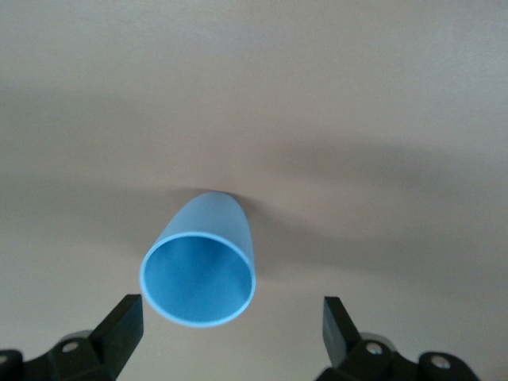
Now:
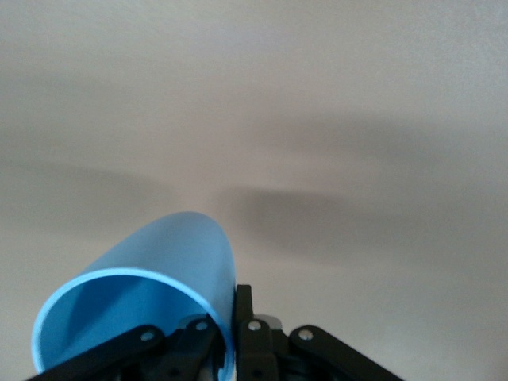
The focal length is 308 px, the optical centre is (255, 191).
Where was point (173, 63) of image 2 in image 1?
[116, 26]
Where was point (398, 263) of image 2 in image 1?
[361, 263]
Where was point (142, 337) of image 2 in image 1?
on the gripper
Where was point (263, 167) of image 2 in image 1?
[213, 146]
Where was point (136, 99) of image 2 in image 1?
[78, 64]
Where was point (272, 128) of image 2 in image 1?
[221, 102]
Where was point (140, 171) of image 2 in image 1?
[82, 144]
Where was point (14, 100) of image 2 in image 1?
out of view
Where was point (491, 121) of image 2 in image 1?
[460, 107]
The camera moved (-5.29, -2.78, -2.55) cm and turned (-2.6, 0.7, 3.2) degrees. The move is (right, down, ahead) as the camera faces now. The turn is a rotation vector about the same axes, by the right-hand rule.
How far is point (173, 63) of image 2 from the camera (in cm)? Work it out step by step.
Same point in image 1: (116, 26)
Lens distortion: small
Without the rotation = (116, 26) rotated by (2.6, -0.7, -3.2) degrees = (98, 15)
Shift in x = 98 - 173 = -75 px
Pixels from centre = 98 - 255 = -157 px
Depth = (focal length * move right - pixels from centre * move ahead) / shift = (308 * (-5.29) - (-157) * (-2.55)) / (-75) = (-1629.32 - 400.35) / (-75) = -2029.67 / (-75) = 27.1 cm
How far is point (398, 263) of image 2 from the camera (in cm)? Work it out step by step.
Same point in image 1: (361, 263)
Lens distortion: small
Without the rotation = (361, 263) rotated by (2.6, -0.7, -3.2) degrees = (359, 242)
Shift in x = 359 - 398 = -39 px
Pixels from centre = 359 - 255 = 104 px
Depth = (focal length * move right - pixels from centre * move ahead) / shift = (308 * (-5.29) - 104 * (-2.55)) / (-39) = (-1629.32 - (-265.2)) / (-39) = -1364.12 / (-39) = 35.0 cm
